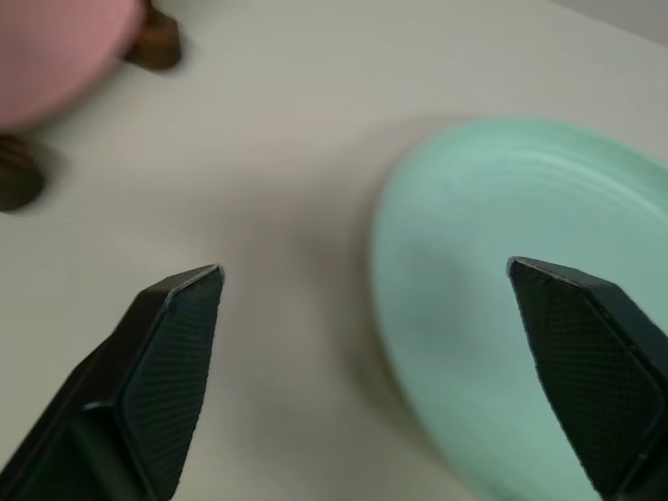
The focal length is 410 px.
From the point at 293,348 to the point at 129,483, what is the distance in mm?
85

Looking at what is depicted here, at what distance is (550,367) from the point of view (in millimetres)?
84

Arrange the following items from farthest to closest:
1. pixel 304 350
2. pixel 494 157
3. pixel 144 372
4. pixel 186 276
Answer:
pixel 494 157 → pixel 304 350 → pixel 186 276 → pixel 144 372

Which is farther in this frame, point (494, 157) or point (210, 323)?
point (494, 157)

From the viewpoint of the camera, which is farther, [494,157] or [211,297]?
[494,157]

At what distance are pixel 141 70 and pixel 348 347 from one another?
0.550 feet

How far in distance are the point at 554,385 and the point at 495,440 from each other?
5.4 centimetres

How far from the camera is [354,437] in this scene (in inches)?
5.03

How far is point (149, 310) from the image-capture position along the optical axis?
0.069 m

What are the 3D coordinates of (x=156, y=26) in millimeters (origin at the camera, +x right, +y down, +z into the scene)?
(-79, -103, 187)

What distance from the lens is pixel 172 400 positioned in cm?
7.0

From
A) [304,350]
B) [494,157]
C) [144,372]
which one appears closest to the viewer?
[144,372]

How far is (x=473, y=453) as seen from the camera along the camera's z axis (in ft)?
0.409

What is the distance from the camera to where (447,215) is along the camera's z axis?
0.176 meters

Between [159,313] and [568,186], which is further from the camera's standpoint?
[568,186]

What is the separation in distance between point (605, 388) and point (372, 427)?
7.9 centimetres

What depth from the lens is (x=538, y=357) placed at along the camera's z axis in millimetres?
89

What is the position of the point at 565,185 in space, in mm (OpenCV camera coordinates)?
(123, -34, 212)

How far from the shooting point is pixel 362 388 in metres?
0.140

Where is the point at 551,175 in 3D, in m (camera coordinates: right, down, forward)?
(0.115, -0.038, 0.212)

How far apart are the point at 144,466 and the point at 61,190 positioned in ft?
0.444

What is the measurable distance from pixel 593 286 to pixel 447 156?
0.399 feet

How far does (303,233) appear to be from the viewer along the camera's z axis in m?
0.169
